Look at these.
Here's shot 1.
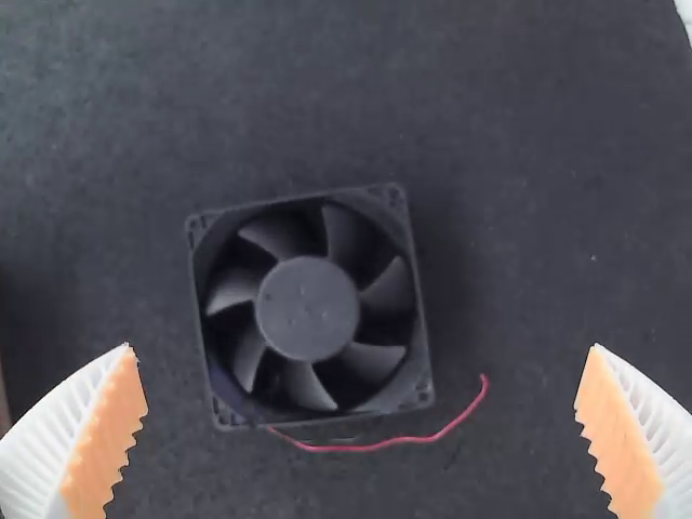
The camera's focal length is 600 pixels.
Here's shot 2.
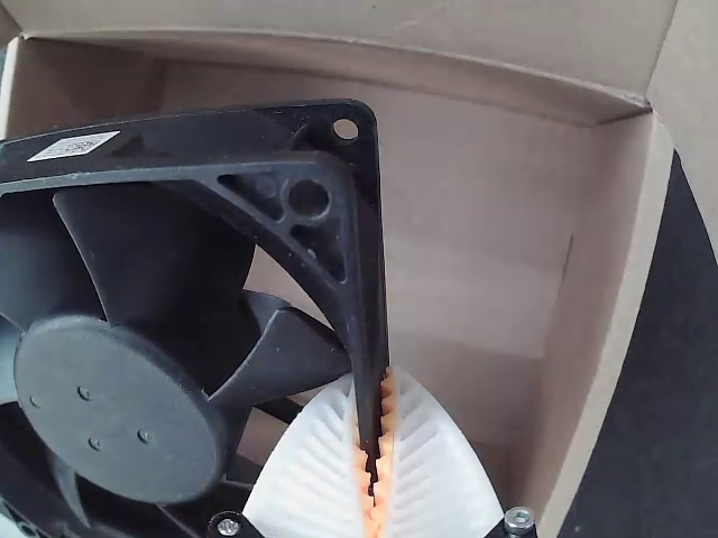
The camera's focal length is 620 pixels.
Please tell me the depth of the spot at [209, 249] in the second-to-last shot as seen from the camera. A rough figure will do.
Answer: 24 centimetres
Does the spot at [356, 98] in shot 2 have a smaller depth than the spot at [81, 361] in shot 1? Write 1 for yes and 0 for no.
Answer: 1
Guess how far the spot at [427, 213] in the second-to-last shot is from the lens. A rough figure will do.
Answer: 27 centimetres
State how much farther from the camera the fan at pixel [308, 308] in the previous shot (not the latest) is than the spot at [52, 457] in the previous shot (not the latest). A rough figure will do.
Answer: 15 centimetres
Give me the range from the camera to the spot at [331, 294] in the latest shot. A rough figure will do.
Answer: 11 centimetres
